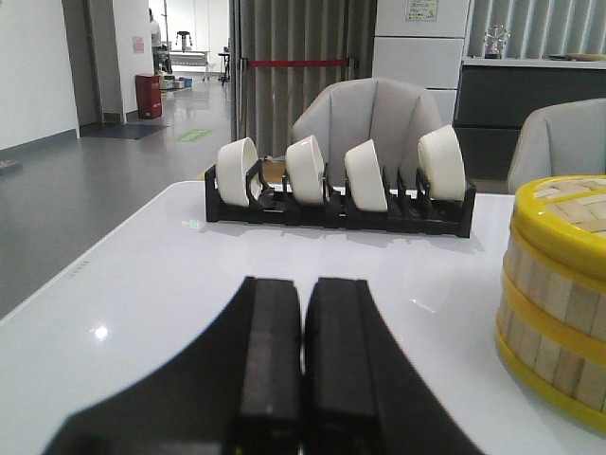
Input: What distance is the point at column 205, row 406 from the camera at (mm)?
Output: The camera is 70 mm from the point at column 205, row 406.
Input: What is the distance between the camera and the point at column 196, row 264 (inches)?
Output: Looks like 23.3 in.
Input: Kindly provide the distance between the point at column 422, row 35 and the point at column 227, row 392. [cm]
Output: Somewhere around 341.9 cm.
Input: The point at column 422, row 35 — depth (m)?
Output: The depth is 3.172 m.
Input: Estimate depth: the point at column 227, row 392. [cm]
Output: Depth: 7.3 cm.
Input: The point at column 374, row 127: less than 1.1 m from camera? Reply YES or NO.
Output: NO
